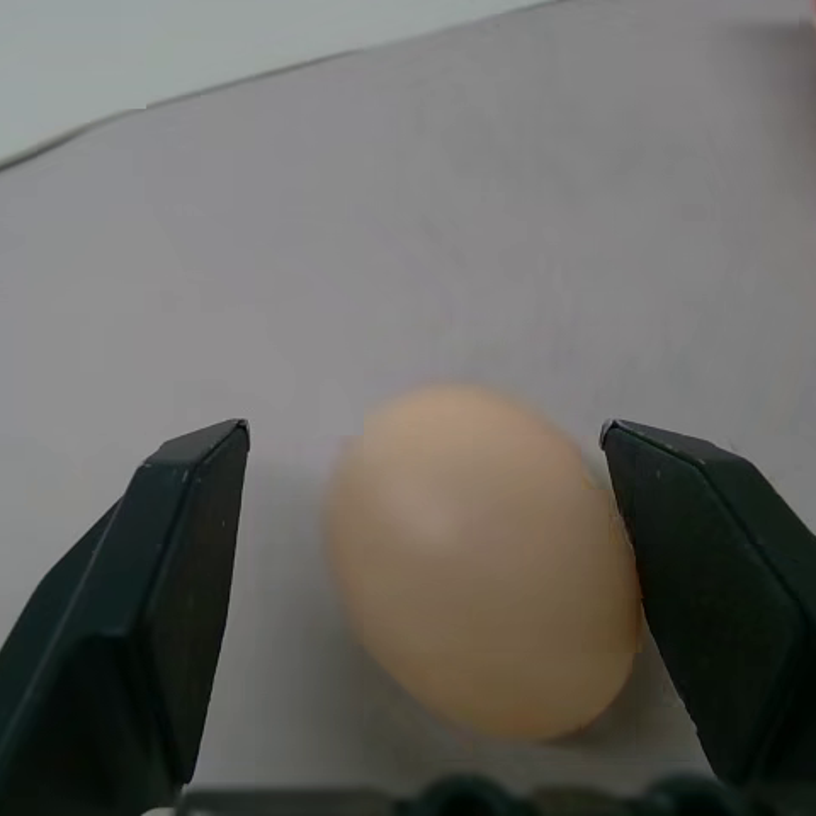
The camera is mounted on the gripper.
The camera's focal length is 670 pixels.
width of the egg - 0.037 m
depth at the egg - 0.079 m
